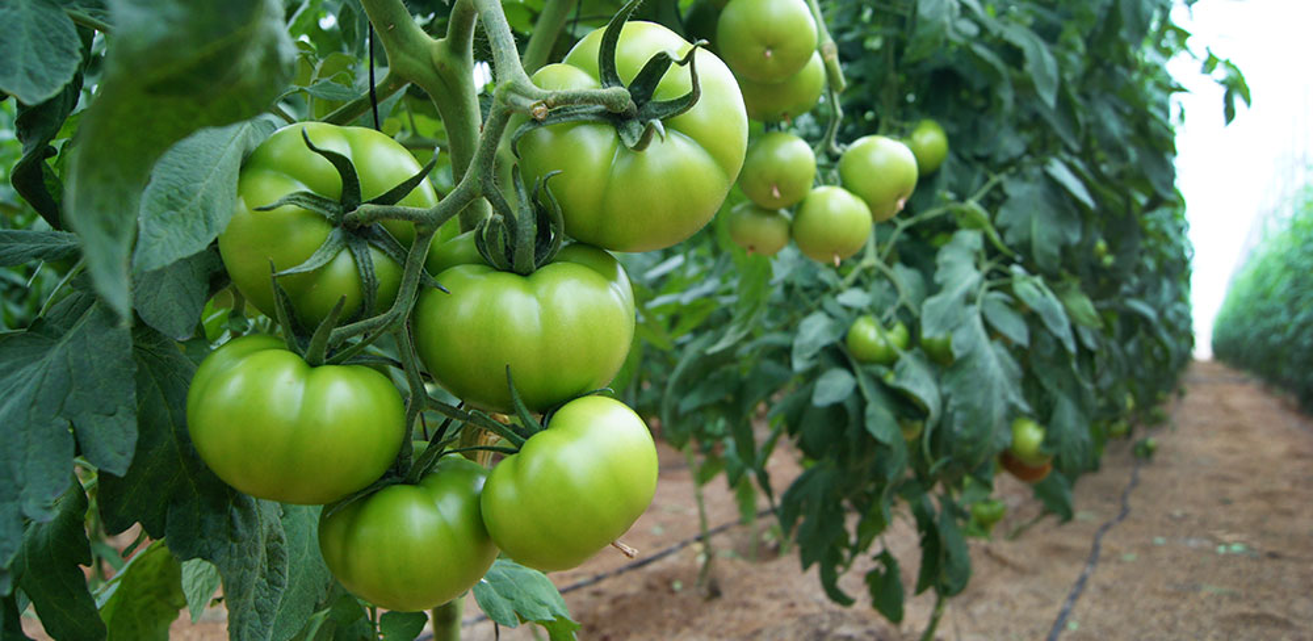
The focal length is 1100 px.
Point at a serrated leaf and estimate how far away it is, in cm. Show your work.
Location: (193, 193)
Opposite edges: (135, 273), (256, 118)
Apparent span = sqrt((256 - 135)^2 + (273 - 118)^2) = 197 px
Physical span ≈ 6.5 cm
Distance = focal length * physical span / apparent span = 1100 * 6.5 / 197 = 36.3 cm
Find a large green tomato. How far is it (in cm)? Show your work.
Location: (655, 172)
Opposite edges: (566, 233), (721, 62)
Apparent span = sqrt((721 - 566)^2 + (233 - 62)^2) = 231 px
Physical span ≈ 8.5 cm
Distance = focal length * physical span / apparent span = 1100 * 8.5 / 231 = 40.5 cm
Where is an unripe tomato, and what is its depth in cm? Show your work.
Location: (311, 227)
Opposite edges: (248, 298), (385, 135)
Apparent span = sqrt((385 - 248)^2 + (298 - 135)^2) = 213 px
Physical span ≈ 7.6 cm
Distance = focal length * physical span / apparent span = 1100 * 7.6 / 213 = 39.2 cm
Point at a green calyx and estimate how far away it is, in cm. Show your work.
Location: (345, 230)
Opposite edges: (335, 323), (349, 159)
Apparent span = sqrt((349 - 335)^2 + (323 - 159)^2) = 165 px
Physical span ≈ 5.8 cm
Distance = focal length * physical span / apparent span = 1100 * 5.8 / 165 = 38.7 cm
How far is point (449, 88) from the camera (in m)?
0.428
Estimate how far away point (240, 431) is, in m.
0.360
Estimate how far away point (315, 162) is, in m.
0.399
